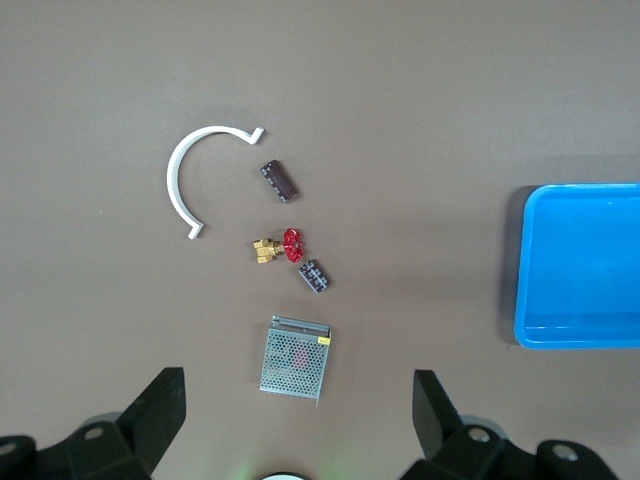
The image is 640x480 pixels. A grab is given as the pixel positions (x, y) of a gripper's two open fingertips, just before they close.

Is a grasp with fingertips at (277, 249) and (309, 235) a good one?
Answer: Yes

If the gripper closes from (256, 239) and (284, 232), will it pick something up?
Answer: No

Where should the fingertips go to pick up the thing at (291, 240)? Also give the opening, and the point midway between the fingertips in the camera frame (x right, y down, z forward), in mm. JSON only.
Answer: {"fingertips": [[280, 248], [307, 238]], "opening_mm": 44, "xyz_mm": [-46, -1, 604]}

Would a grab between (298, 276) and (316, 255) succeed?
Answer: Yes

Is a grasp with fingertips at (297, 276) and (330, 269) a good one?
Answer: Yes

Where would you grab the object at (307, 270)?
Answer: [[302, 282], [326, 265]]

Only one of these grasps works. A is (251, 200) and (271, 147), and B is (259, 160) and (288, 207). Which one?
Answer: B

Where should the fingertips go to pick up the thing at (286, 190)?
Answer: [[268, 189], [292, 172]]

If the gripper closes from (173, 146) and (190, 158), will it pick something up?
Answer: Yes

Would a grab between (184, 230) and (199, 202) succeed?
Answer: Yes

